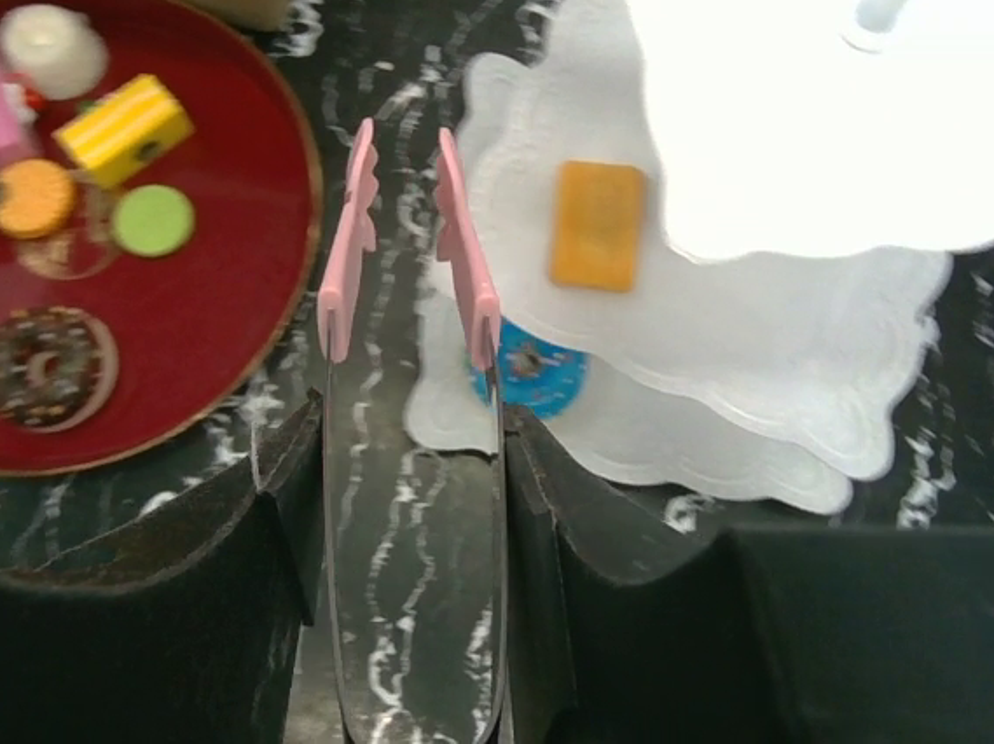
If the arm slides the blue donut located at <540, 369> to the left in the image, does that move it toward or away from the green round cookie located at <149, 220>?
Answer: Toward.
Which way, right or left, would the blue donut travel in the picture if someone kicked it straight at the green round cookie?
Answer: Left.
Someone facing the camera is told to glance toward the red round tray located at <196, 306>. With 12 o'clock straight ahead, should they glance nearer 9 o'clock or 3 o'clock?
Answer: 3 o'clock.
